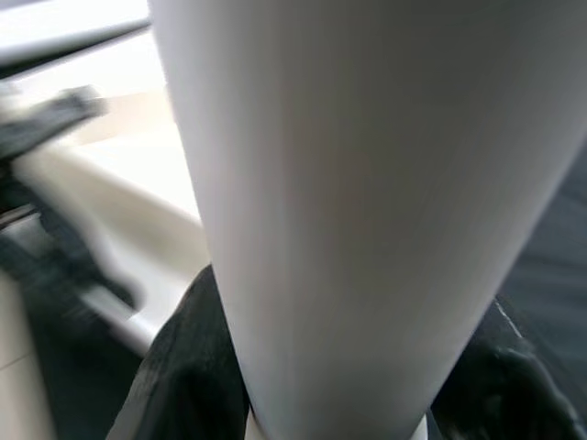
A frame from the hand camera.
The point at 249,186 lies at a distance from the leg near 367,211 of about 0.6 inches.
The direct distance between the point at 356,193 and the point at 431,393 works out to 1.5 inches.
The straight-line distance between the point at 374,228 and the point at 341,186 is 0.3 inches.
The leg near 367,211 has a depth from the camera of 2.0 inches.
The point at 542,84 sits 1.7 inches from the camera.
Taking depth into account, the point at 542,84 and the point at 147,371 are 2.6 inches apart.
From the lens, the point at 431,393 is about 2.5 inches away.
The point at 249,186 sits 2.1 inches from the camera.
